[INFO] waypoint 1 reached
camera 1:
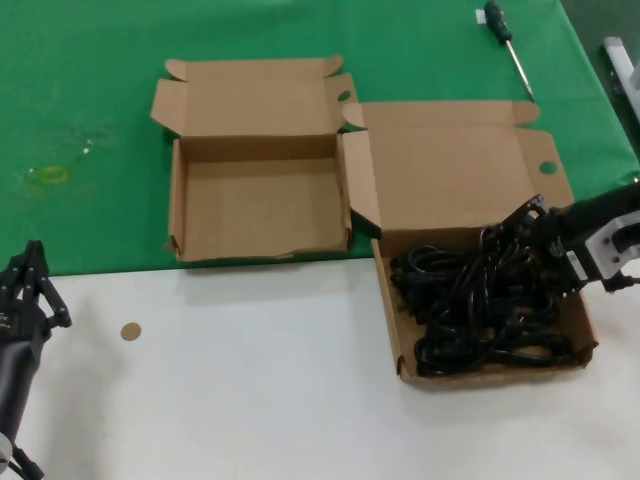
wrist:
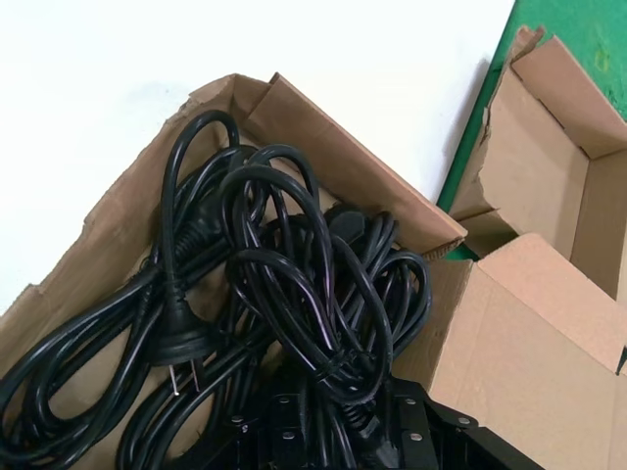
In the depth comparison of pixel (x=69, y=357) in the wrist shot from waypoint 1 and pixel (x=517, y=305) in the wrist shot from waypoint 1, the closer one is pixel (x=69, y=357) in the wrist shot from waypoint 1.
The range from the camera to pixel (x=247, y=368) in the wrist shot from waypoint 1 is twenty-two centimetres.
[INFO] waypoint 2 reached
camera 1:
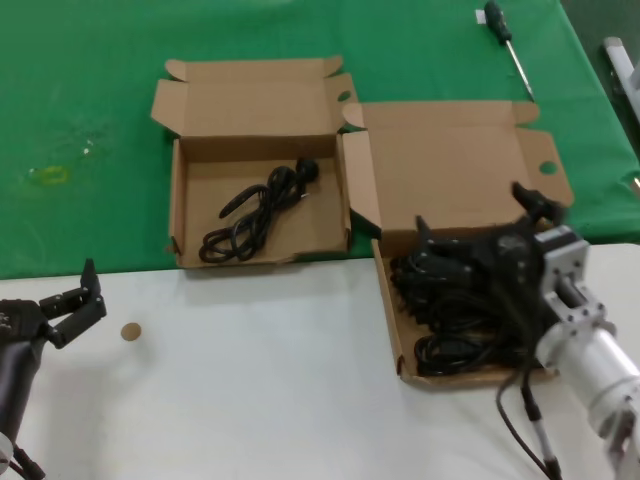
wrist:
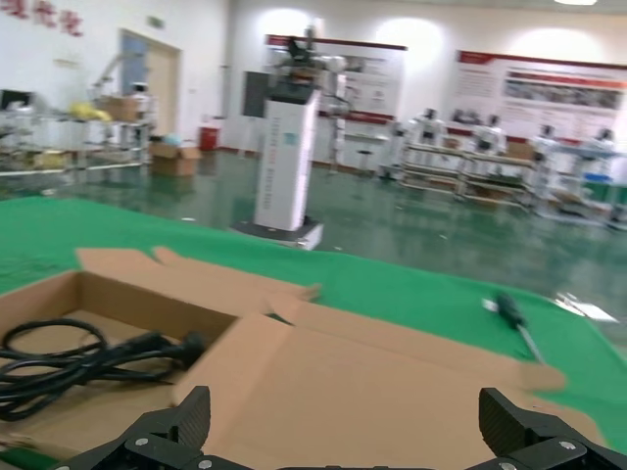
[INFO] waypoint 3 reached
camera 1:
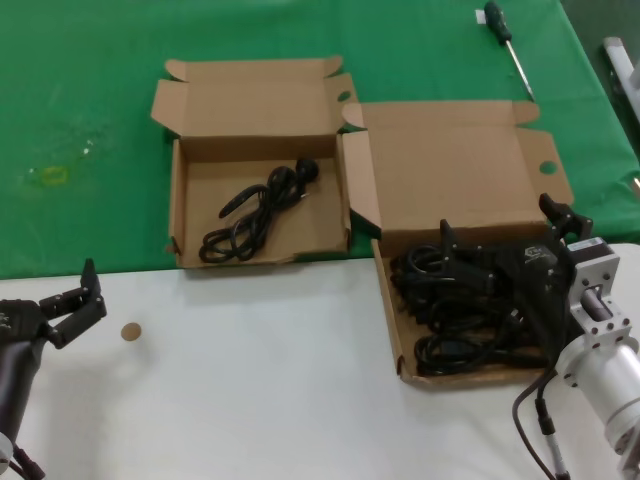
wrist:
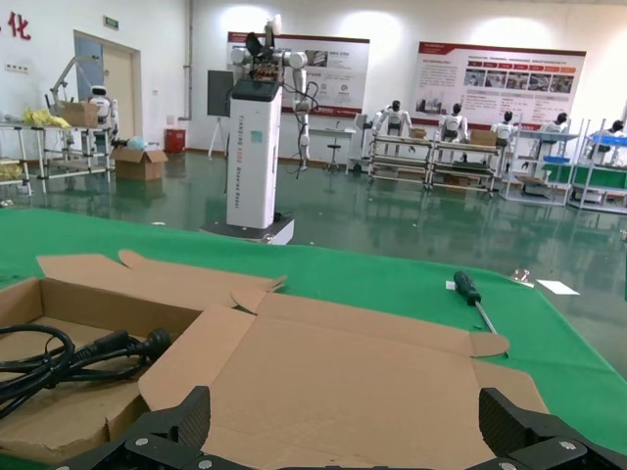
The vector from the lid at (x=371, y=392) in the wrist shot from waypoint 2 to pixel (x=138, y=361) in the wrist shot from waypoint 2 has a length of twenty-five centimetres.
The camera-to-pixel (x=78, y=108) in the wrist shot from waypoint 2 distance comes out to four hundred sixteen centimetres.
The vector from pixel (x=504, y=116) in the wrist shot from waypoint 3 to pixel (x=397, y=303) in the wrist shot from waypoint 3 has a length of six hundred fifty-five centimetres.
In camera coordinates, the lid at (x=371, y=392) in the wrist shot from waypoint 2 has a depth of thirty-three centimetres.
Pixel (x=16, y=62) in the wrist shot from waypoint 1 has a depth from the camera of twenty-two centimetres.
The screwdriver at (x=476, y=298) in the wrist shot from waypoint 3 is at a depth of sixty-three centimetres.
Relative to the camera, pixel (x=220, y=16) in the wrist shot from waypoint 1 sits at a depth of twenty-nine centimetres.
